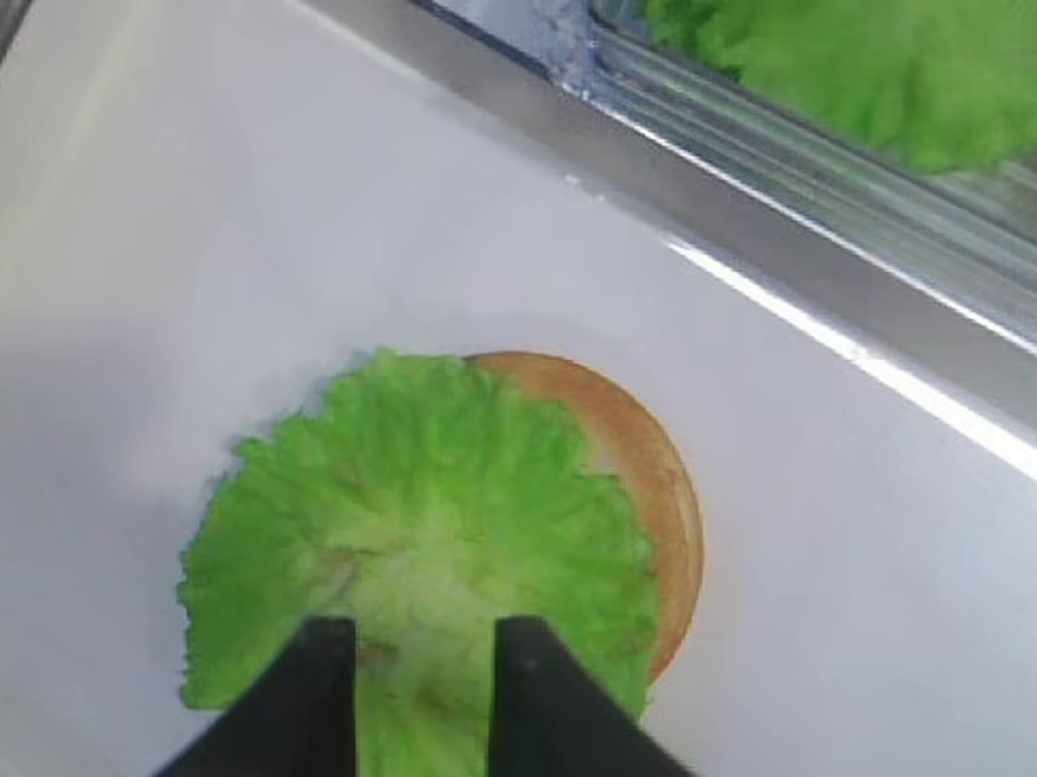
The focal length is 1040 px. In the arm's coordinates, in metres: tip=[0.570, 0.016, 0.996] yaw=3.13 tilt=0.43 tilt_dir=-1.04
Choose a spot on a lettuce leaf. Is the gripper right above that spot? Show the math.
Lettuce leaf: at (427, 508)
Spot straight below the gripper: (546, 581)
Gap right in the picture ≈ -0.029 m
Gap up in the picture ≈ 0.018 m
Picture right, in the arm's axes = (cos(yaw), sin(yaw)) = (cos(3.13), sin(3.13)) = (-1.000, 0.012)
Picture up, in the arm's axes = (-sin(yaw), cos(yaw)) = (-0.012, -1.000)
Move = gap right × picture right + gap up × picture up = -0.029 × (-1.000, 0.012) + 0.018 × (-0.012, -1.000) = (0.029, -0.018) m
Target = tip + move = (0.570, 0.016) + (0.029, -0.018) = (0.599, -0.002) m
Distance to move = √(0.029² + (-0.018)²) = 0.034 m
Lined up (within 0.02 m)? 0.034 ≥ 0.02, so no
